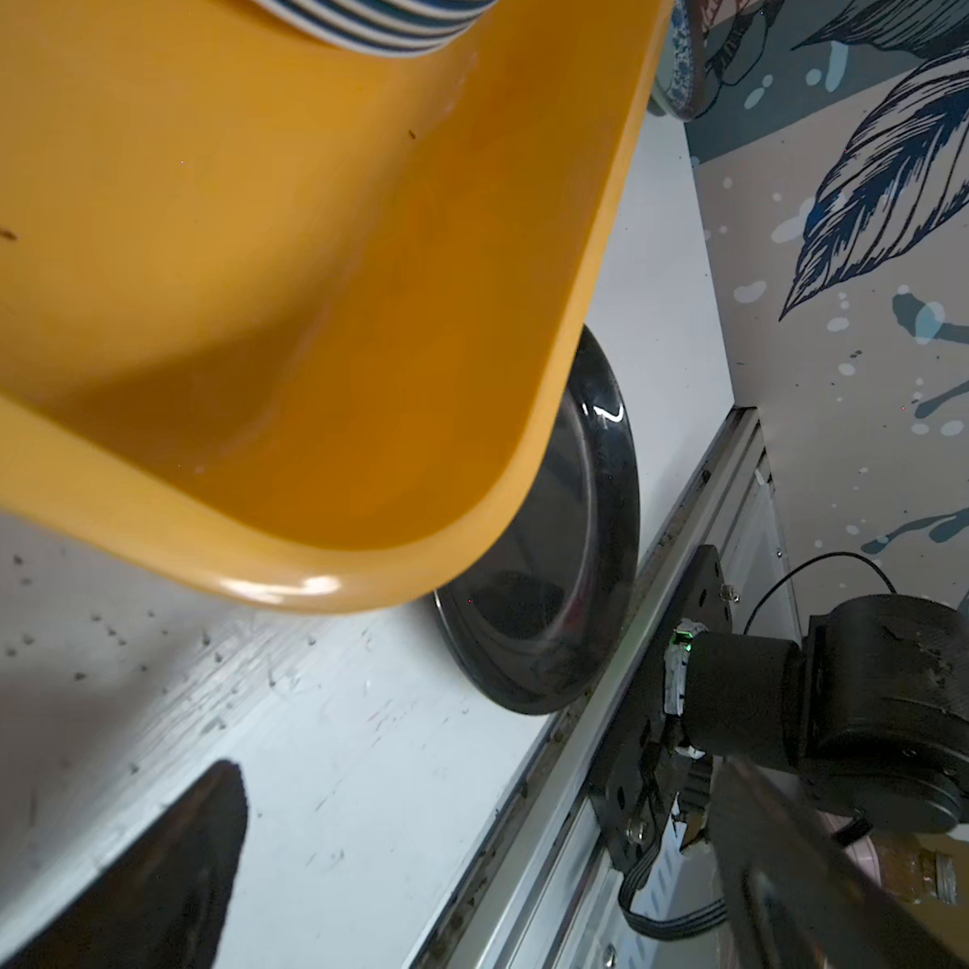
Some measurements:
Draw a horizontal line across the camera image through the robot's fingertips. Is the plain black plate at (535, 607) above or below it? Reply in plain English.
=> The plain black plate at (535, 607) appears above the robot's fingertips in the camera image.
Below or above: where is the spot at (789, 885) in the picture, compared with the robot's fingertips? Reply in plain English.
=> The spot at (789, 885) appears below the robot's fingertips in the picture.
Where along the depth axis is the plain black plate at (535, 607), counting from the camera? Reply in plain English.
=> 21.7 cm or so.
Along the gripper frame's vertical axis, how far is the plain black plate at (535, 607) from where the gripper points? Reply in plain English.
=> Shift 5.4 cm down.
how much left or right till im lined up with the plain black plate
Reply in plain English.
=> For the plain black plate: 2.4 cm right.
